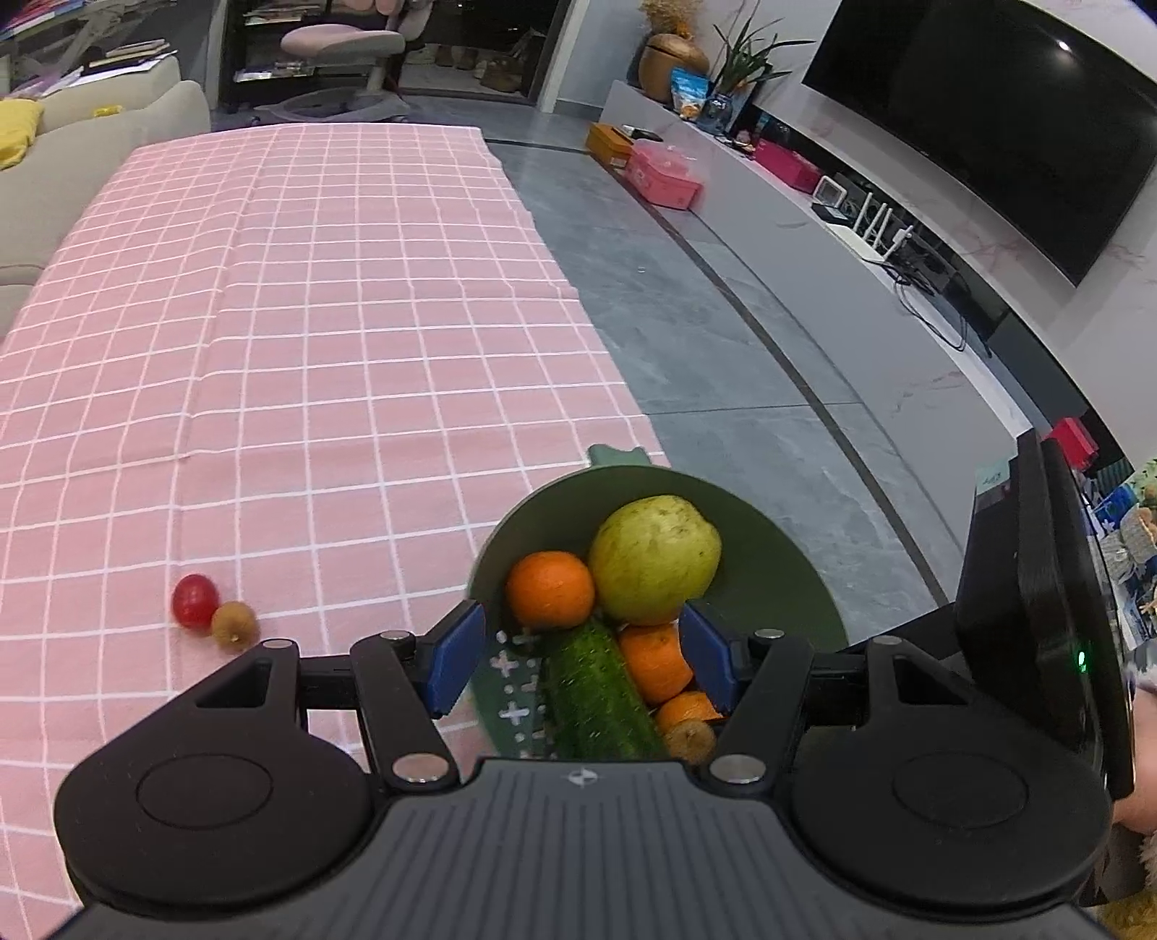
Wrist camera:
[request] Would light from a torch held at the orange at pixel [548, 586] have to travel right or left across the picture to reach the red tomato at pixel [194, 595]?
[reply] Left
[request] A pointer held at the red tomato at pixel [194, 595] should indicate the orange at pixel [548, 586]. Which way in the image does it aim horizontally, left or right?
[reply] Right
